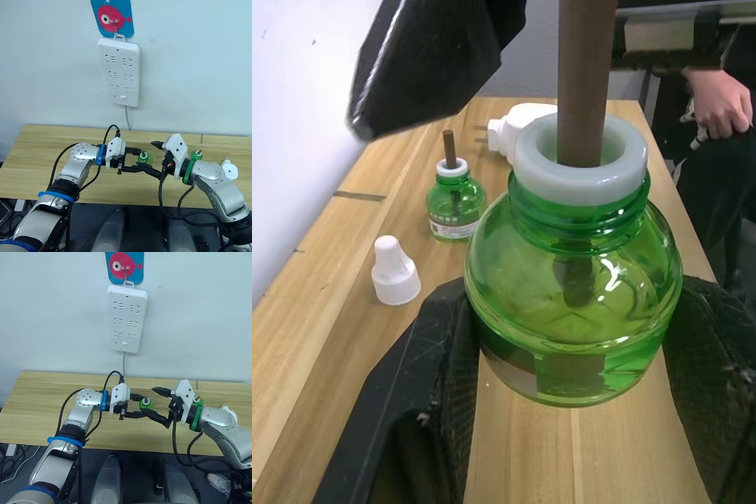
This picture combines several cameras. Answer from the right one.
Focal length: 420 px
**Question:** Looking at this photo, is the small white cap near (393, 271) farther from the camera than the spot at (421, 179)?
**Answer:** no

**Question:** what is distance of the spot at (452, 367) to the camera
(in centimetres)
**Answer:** 6.6 centimetres

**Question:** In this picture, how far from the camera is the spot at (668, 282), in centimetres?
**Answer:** 7.4 centimetres

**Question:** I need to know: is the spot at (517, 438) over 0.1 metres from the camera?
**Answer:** yes

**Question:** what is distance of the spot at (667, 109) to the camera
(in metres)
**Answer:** 0.819 metres

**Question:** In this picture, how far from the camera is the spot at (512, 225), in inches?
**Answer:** 2.9 inches

